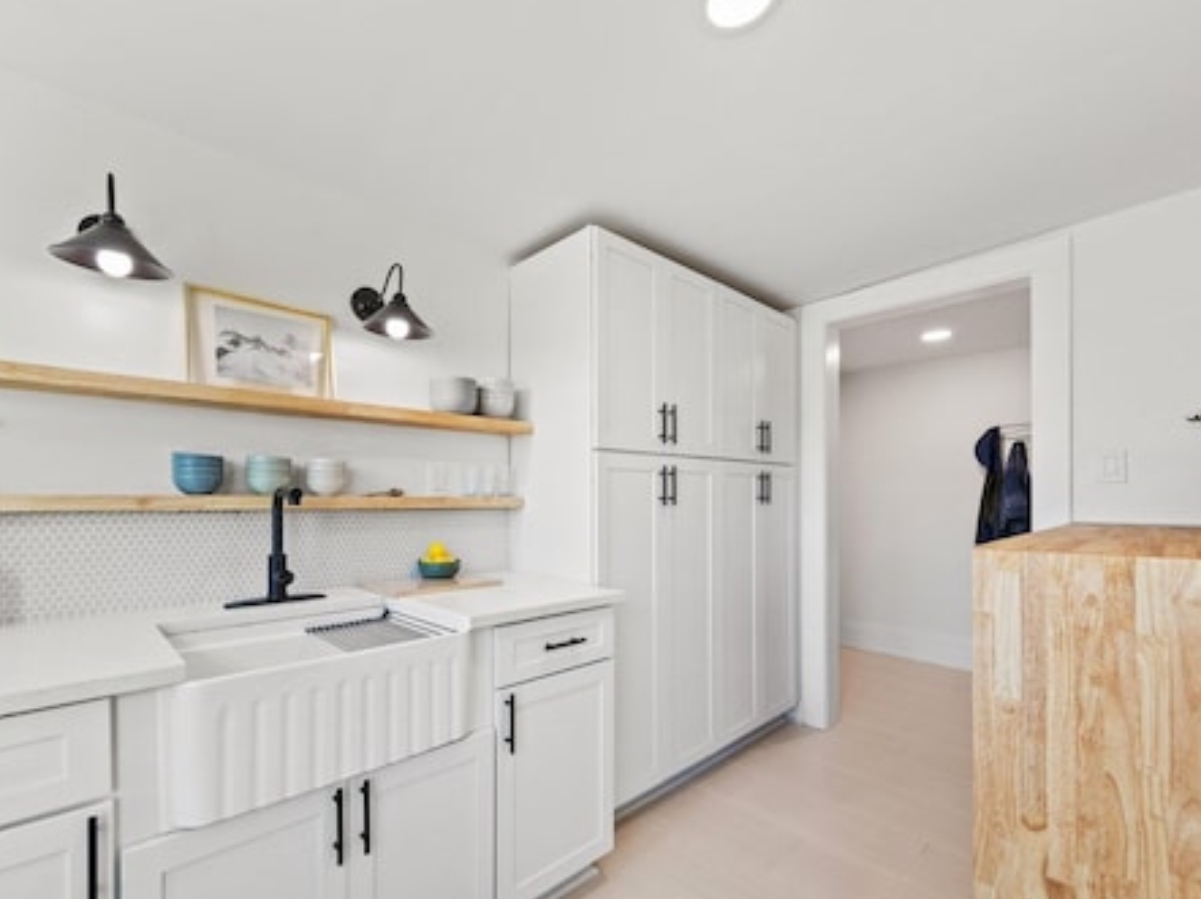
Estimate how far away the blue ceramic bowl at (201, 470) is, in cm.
154.7
